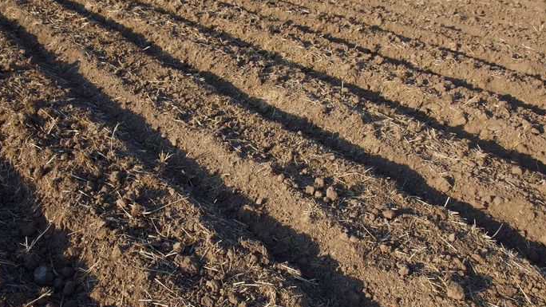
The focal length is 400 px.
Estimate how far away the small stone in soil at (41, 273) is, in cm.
318.0
